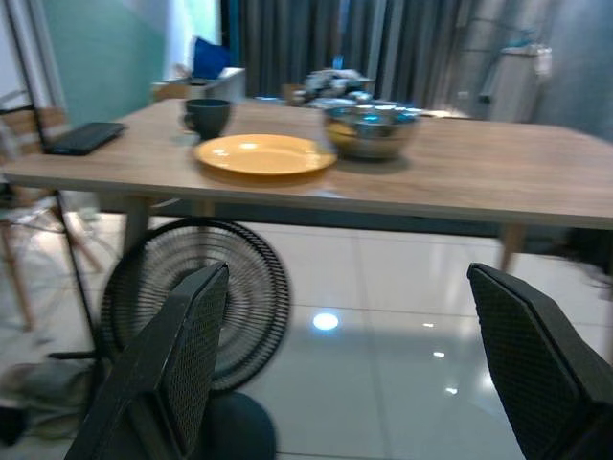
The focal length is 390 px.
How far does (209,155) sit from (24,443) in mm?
804

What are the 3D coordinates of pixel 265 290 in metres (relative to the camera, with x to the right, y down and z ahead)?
(-0.070, 0.114, 0.663)

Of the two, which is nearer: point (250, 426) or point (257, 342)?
point (257, 342)

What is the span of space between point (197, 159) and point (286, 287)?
25.9cm

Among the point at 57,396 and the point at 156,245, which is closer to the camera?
the point at 156,245

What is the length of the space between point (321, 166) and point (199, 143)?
0.806 ft

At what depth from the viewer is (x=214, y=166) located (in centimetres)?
54.0

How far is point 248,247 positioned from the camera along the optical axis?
2.190 feet

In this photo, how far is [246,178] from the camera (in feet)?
1.721

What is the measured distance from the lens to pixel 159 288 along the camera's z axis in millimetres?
642

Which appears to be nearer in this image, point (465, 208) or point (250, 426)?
point (465, 208)

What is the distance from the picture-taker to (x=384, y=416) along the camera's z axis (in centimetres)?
97.3

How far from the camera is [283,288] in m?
0.672

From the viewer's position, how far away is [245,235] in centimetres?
66.8

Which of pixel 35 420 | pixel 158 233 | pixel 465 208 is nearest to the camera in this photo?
pixel 465 208

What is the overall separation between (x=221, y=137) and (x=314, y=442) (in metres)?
0.719

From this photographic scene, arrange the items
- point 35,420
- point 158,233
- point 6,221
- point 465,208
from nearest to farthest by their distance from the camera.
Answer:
point 465,208
point 158,233
point 35,420
point 6,221

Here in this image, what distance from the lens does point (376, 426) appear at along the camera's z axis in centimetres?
94.5

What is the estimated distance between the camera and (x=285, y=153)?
2.042 ft

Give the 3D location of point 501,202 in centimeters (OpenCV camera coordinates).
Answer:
(26.3, -2.9, 52.1)

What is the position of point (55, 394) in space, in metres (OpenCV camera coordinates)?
(-0.597, 0.404, 0.915)

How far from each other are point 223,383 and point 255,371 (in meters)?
0.055

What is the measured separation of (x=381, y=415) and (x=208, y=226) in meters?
0.677
